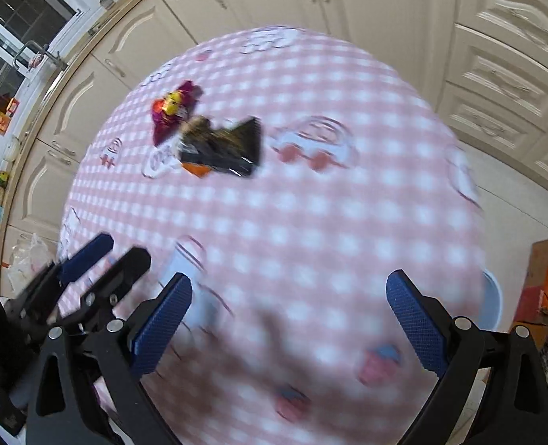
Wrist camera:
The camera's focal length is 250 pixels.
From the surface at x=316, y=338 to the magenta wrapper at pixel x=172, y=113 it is 9.6 inches.
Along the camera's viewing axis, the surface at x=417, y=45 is 18.7 inches out.
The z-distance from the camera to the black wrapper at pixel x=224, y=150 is 7.3 inches.
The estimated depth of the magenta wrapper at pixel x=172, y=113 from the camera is 8.8 inches.
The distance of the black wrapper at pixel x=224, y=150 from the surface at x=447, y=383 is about 7.7 inches.
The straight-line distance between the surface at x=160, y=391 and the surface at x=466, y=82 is 36.9 inches.
